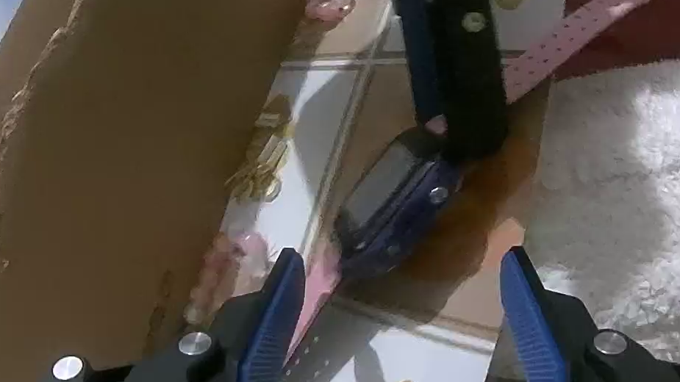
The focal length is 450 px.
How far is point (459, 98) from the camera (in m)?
0.127
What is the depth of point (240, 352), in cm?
8.1
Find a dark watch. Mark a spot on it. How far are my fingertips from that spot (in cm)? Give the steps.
Where the fingertips would meet: at (402, 266), depth ≈ 13.1 cm
Dark watch: at (394, 204), depth ≈ 13.7 cm
Forward = object depth - fingertip depth = 13.7 - 13.1 = 0.6 cm
Right of the fingertips ≈ -0.2 cm
Down from the fingertips ≈ -1.8 cm
Straight-line distance = √(forward² + right² + down²) = √(0.6² + (-0.2)² + (-1.8)²) = 1.9 cm
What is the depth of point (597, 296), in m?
0.123
